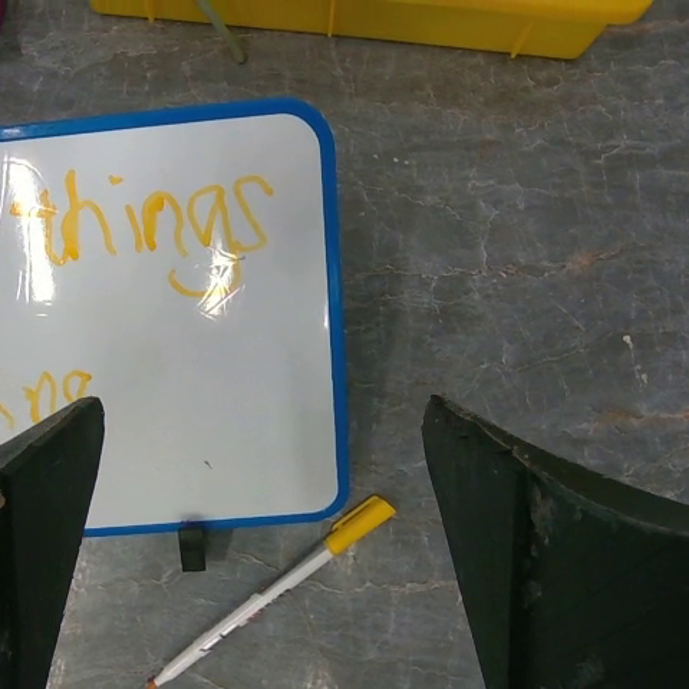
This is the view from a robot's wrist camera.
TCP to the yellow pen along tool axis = 0.049 m
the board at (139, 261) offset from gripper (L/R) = 0.053 m left
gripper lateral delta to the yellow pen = 0.064 m right
